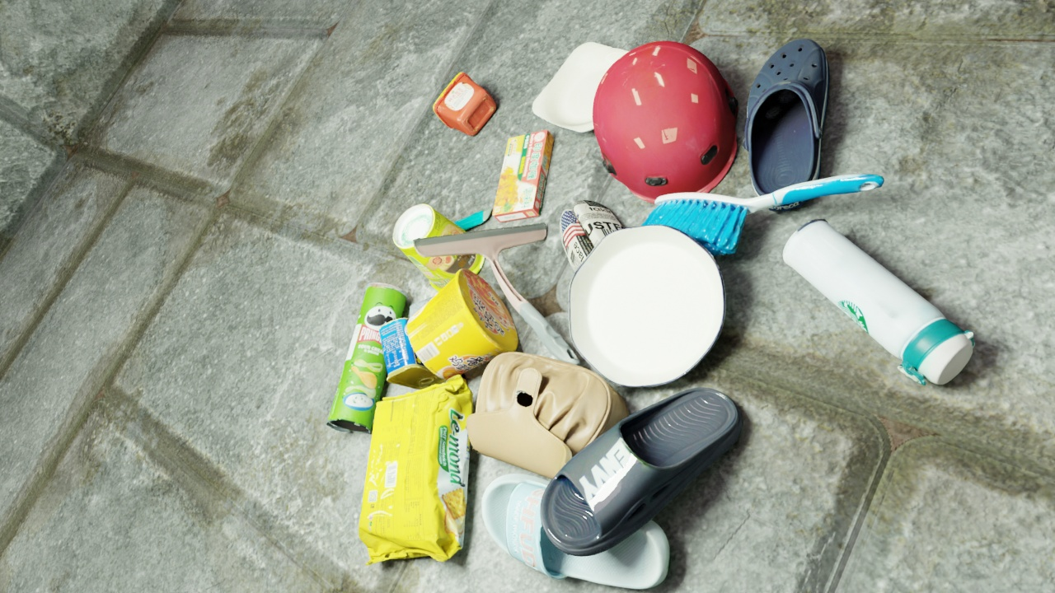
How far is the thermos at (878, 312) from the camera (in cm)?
82.5
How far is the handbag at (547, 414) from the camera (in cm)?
96.2
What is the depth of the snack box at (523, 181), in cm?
123.6
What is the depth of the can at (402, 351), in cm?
111.6
